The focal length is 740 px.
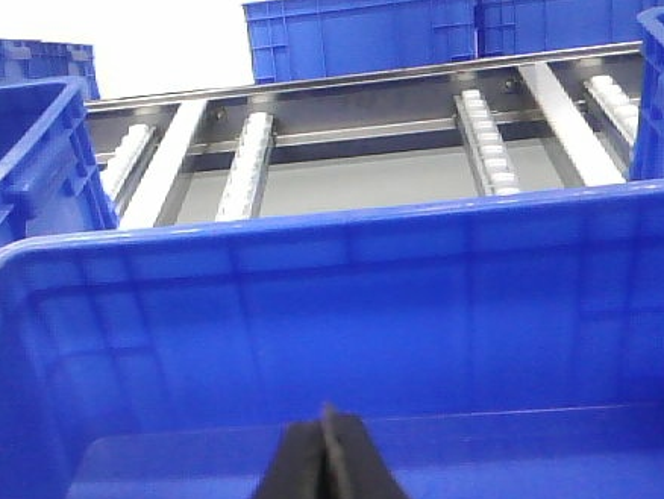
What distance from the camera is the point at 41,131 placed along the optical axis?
2.044 feet

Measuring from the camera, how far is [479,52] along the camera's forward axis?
1729 millimetres

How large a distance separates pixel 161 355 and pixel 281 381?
8.0 cm

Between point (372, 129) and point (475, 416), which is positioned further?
point (372, 129)

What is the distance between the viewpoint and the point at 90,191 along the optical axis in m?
0.718

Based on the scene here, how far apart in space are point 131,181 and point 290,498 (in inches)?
35.64

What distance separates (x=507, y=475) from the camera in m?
0.460

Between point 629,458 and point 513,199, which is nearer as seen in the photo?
point 513,199

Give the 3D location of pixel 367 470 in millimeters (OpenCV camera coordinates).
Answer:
(4, 28, 94)

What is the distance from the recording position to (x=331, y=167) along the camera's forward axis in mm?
1048

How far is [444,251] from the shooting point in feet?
1.435

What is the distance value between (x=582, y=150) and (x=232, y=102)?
1.667 feet

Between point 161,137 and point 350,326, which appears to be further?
point 161,137

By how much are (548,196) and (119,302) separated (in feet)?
0.864

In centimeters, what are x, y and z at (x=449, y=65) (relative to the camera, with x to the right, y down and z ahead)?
(17.0, -26.6, 110.0)

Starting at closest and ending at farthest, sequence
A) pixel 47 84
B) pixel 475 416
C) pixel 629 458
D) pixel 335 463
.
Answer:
pixel 335 463
pixel 629 458
pixel 475 416
pixel 47 84

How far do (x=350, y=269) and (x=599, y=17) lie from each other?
1.495 metres

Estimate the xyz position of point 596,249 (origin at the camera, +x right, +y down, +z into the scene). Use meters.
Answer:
(0.152, 0.000, 0.436)

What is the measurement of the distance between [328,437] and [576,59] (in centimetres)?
106.3

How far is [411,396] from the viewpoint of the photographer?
0.494m

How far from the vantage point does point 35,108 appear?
0.735 meters

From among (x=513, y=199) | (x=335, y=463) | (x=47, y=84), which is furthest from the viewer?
(x=47, y=84)

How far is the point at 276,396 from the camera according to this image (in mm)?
496
